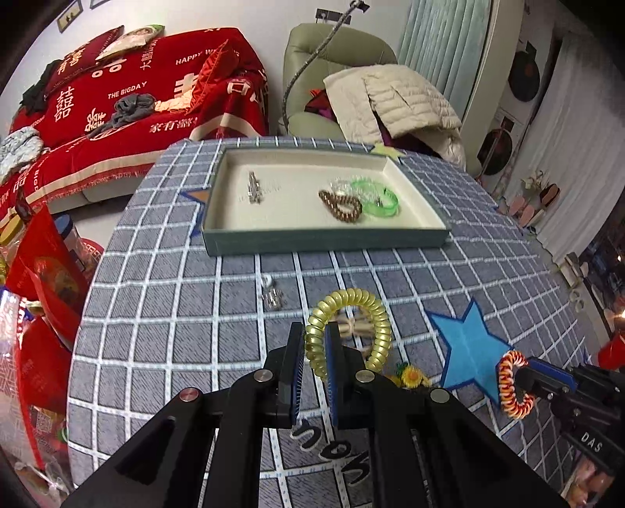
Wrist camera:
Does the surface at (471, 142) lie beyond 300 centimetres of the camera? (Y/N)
N.
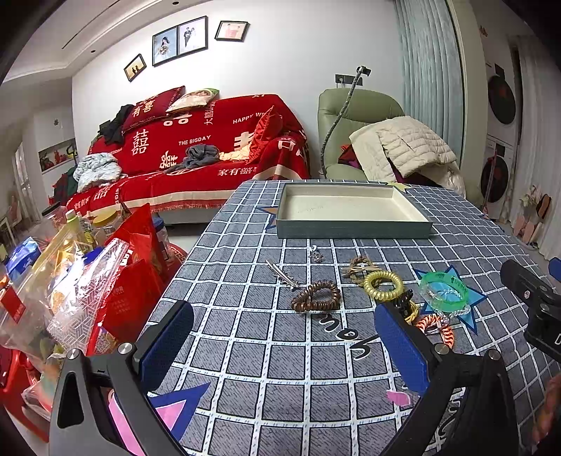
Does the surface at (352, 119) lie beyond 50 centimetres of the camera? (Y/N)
Y.
